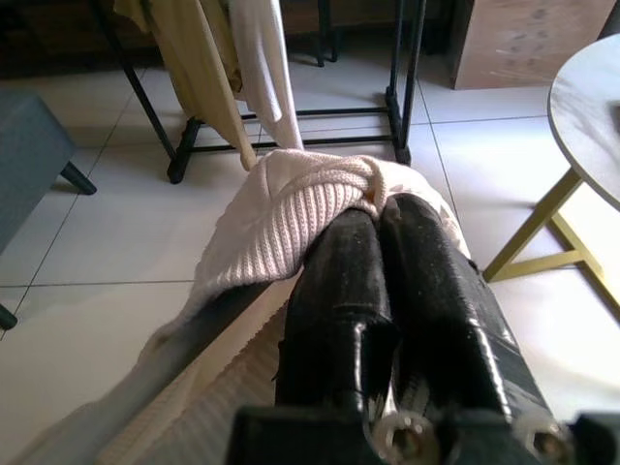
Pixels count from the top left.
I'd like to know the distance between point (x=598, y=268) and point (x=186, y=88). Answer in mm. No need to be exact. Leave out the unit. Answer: 1060
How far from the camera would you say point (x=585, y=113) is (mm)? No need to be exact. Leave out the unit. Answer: 506
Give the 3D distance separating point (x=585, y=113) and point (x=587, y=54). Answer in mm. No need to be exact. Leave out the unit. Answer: 154
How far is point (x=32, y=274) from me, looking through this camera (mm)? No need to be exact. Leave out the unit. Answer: 989
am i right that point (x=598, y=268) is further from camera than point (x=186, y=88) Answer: No
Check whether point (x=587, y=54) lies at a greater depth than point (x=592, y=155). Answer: Yes
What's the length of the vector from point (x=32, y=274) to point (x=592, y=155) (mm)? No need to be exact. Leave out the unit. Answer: 1188
